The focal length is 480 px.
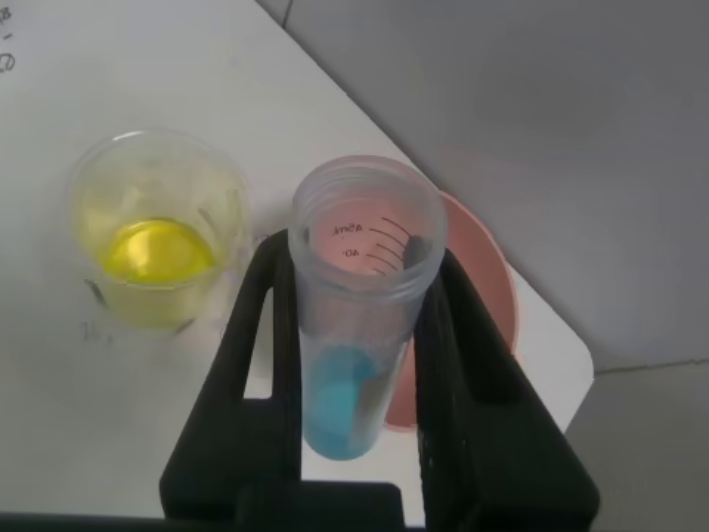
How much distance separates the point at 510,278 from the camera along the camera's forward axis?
0.311 metres

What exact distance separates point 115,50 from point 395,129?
0.721ft

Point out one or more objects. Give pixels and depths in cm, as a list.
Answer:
- tube [353, 318]: 10.5 cm

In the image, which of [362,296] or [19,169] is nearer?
[362,296]

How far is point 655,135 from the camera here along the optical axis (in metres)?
0.275

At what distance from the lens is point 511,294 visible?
1.012 ft

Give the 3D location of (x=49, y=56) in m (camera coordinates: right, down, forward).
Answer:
(-0.215, -0.147, 0.319)

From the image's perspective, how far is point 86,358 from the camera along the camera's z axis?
27.2 cm

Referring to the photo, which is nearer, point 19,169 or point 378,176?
point 378,176

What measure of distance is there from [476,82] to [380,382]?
256 mm

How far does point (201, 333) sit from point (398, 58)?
0.771ft

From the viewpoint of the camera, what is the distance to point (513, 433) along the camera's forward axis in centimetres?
7.7

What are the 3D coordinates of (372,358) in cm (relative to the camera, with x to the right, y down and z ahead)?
(0.4, 2.2, 11.7)

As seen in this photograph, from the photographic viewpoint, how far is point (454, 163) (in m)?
0.377

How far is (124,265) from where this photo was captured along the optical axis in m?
0.292

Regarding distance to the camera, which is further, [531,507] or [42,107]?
[42,107]

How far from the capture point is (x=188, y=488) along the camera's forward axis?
0.217ft

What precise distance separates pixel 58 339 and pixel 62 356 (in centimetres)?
1.1
